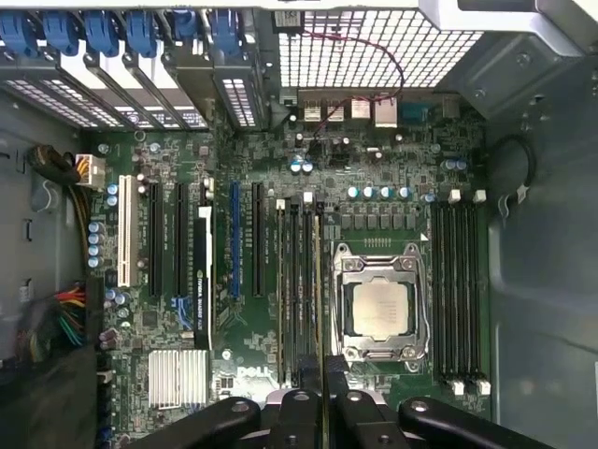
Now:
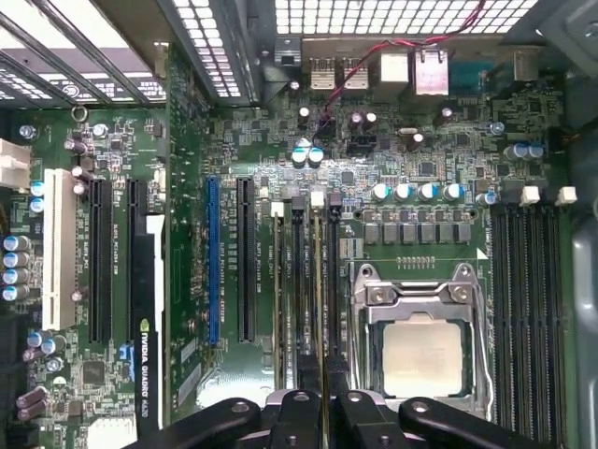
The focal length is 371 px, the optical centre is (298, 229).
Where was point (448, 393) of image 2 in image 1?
[398, 332]
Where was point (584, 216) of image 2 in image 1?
[495, 210]
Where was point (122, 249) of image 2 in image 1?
[171, 232]
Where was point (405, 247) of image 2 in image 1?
[369, 231]
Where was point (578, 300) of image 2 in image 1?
[491, 270]
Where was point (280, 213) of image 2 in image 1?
[282, 207]
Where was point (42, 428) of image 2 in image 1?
[114, 357]
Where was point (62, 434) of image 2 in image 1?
[127, 361]
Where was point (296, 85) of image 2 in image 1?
[294, 118]
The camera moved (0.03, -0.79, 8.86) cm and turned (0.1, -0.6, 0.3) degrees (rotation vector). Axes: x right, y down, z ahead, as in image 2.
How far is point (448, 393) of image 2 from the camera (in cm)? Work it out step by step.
Same point in image 1: (398, 332)
Lens distortion: small
Corrected for the turn = (398, 332) rotated by (-0.1, 0.6, -0.3) degrees = (403, 332)
Disparity in y = 332 - 393 = -61 px
Pixels from centre = 332 - 229 = 103 px
Depth = (focal length * move down - pixels from centre * move ahead) / disparity = (371 * (-0.79) - 103 * 8.86) / (-61) = (-293.09 - 912.58) / (-61) = -1205.67 / (-61) = 19.8 cm
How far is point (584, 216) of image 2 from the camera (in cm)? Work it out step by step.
Same point in image 1: (495, 210)
Lens distortion: small
Corrected for the turn = (495, 210) rotated by (-0.1, 0.6, -0.3) degrees = (500, 209)
Disparity in x = 500 - 584 = -84 px
Pixels from centre = 500 - 298 = 202 px
Depth = (focal length * move right - pixels from centre * move ahead) / disparity = (371 * 0.03 - 202 * 8.86) / (-84) = (11.13 - 1789.72) / (-84) = -1778.59 / (-84) = 21.2 cm
